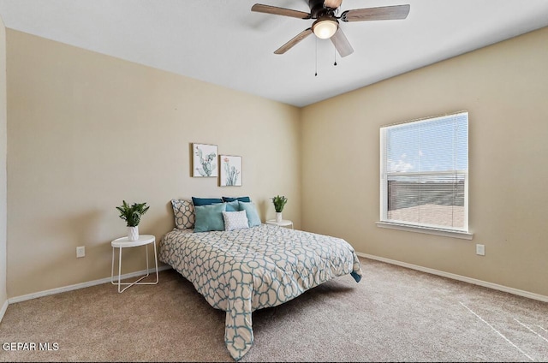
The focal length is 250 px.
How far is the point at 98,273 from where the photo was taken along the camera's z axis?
294cm

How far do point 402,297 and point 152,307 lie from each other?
8.22 ft

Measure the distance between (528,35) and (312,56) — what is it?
2225mm

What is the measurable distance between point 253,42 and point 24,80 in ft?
7.93

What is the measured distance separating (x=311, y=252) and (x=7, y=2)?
137 inches

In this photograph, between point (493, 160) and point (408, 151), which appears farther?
point (408, 151)

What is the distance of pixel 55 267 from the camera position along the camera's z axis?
2697mm

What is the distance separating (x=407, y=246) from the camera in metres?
3.50

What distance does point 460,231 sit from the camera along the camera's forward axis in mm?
3010

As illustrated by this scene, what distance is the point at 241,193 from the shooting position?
423 cm

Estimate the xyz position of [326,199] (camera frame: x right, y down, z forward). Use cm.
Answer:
(97, 32, 458)

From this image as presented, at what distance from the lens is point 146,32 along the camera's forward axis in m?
2.54

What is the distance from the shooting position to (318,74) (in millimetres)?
3564

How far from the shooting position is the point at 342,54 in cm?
255

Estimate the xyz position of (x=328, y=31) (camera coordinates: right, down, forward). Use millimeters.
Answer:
(457, -1262, 2080)

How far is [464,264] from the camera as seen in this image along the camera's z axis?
2.98m

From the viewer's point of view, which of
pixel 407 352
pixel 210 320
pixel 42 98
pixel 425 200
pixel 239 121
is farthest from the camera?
pixel 239 121

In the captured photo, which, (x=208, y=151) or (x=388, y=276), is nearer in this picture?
(x=388, y=276)

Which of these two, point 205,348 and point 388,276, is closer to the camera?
point 205,348

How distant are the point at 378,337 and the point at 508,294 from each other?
5.91 feet

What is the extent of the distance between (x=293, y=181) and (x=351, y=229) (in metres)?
1.46

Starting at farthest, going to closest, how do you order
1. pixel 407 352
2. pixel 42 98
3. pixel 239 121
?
pixel 239 121 > pixel 42 98 > pixel 407 352

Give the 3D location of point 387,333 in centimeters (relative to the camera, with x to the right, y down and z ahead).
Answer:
(90, 120, 196)
